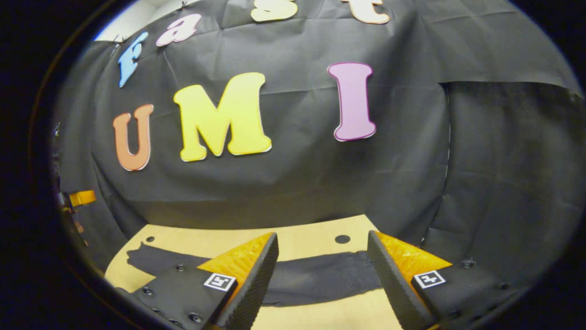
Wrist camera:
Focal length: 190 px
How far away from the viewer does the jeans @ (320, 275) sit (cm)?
Around 43.2 cm
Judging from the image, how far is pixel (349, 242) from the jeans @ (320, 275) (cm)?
Around 18.7 cm
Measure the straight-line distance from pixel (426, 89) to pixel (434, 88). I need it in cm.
Around 5.5 cm
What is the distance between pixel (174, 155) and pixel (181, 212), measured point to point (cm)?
Around 26.1 cm
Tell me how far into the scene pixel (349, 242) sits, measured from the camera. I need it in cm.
Around 56.5 cm
